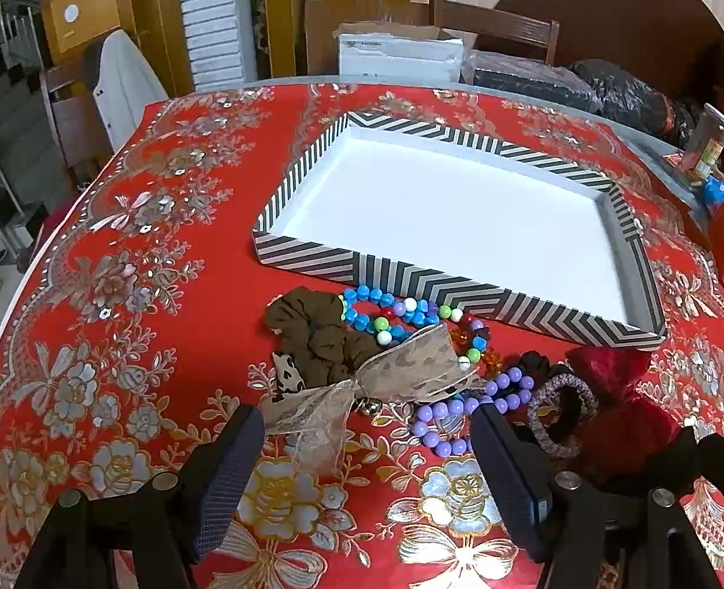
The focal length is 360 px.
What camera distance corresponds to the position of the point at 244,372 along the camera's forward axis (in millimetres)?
219

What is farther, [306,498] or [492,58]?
[492,58]

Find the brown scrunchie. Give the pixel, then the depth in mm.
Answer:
(315, 332), 199 mm

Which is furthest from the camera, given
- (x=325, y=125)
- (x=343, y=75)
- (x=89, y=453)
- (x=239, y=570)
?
(x=343, y=75)

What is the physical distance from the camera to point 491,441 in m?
0.09

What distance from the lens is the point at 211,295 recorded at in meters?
0.26

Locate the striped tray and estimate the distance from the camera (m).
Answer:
[425, 285], 0.235 m

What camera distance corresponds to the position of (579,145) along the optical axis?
46.1cm

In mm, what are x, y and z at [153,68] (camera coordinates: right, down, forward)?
(-656, -722, 824)

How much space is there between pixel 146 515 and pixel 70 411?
21.8 centimetres

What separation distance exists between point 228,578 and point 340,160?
1.237 ft

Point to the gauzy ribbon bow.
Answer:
(362,384)

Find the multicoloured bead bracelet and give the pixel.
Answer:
(390, 314)

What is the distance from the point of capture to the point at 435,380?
0.19 meters

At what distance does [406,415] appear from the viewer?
204 mm

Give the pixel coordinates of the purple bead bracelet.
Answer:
(460, 402)

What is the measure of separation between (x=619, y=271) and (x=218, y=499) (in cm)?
36.1

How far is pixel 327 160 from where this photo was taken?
0.35 metres

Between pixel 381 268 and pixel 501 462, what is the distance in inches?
6.62

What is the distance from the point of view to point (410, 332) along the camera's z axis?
22.1 centimetres

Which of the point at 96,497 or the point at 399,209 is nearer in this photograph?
the point at 96,497

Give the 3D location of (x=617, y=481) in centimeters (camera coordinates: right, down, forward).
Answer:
(15.1, 10.8, 15.1)
